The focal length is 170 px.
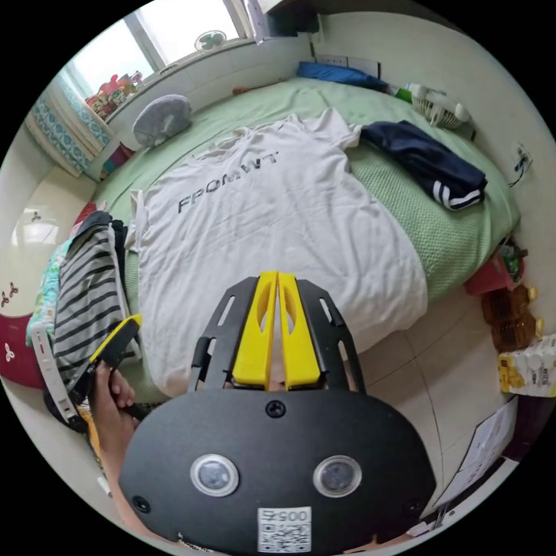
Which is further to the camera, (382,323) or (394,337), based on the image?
(394,337)

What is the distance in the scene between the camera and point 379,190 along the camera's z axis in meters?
0.259

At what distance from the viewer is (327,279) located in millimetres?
236

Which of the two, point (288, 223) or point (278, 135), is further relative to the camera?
point (278, 135)

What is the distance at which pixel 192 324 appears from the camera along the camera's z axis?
273 millimetres

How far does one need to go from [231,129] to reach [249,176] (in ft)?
1.276

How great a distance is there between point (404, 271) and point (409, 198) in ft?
0.532

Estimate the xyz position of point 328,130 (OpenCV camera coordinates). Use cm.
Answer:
(12.9, -39.1, 34.1)

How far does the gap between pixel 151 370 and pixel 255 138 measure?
0.654m

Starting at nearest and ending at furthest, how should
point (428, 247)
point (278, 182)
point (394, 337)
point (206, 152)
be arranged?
point (428, 247) < point (278, 182) < point (206, 152) < point (394, 337)

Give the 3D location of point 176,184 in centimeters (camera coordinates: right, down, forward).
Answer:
(-30.7, -28.3, 41.9)

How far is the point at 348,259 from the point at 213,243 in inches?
9.39

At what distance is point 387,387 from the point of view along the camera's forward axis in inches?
21.05

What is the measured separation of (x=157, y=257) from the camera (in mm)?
343

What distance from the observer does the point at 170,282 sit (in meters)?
0.314

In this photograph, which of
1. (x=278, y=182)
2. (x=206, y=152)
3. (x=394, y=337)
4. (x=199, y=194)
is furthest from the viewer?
(x=394, y=337)

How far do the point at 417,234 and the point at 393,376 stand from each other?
631mm

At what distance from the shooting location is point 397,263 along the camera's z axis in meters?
0.216

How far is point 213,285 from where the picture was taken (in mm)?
282

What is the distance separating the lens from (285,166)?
31.8 centimetres

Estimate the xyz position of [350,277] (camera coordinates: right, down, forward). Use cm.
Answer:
(10.2, -0.1, 22.8)

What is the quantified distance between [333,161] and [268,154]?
0.159 metres

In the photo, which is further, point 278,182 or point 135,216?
point 135,216
